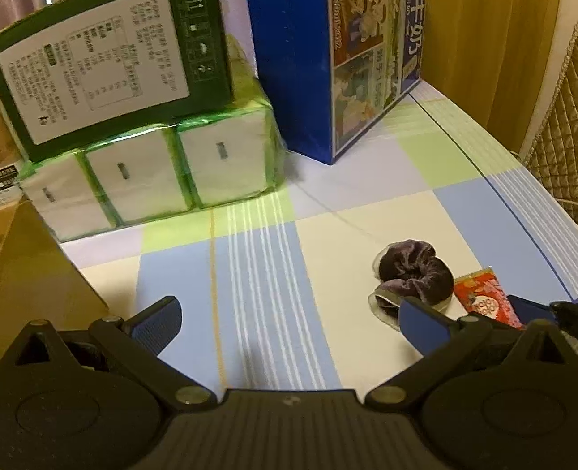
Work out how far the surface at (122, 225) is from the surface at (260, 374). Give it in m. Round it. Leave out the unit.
0.21

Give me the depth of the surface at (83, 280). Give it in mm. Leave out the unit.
222

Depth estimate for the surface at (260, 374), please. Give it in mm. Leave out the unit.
220

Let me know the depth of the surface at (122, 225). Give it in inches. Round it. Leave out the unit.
13

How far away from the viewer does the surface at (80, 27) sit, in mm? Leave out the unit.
176

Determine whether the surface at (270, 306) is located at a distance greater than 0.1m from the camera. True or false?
true

